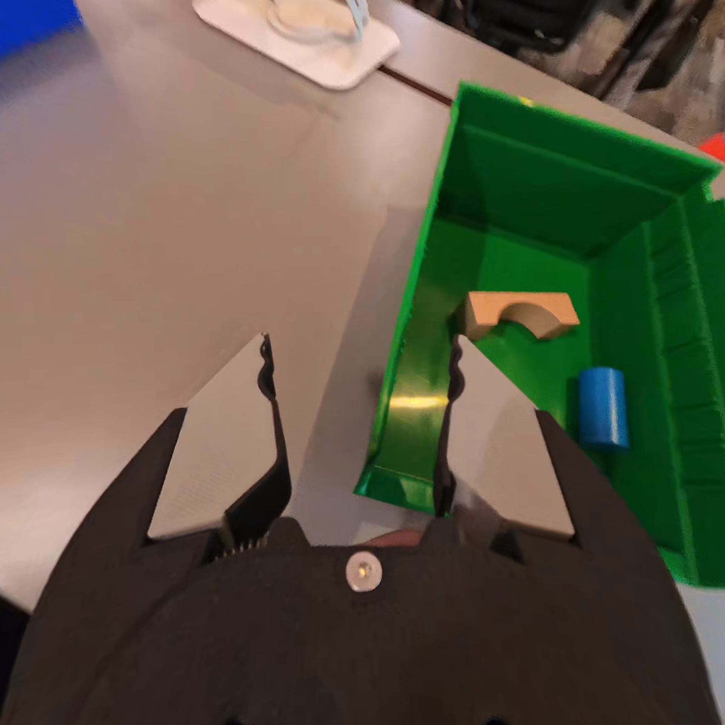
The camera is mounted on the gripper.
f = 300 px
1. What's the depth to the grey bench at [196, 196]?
The estimated depth of the grey bench at [196, 196] from the camera is 28.0cm.
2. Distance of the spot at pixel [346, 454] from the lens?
The estimated depth of the spot at pixel [346, 454] from the camera is 21.9cm.
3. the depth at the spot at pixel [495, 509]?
Looking through the camera, the spot at pixel [495, 509] is about 6.3cm away.
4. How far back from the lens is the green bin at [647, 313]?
The distance from the camera to the green bin at [647, 313] is 24.3cm.
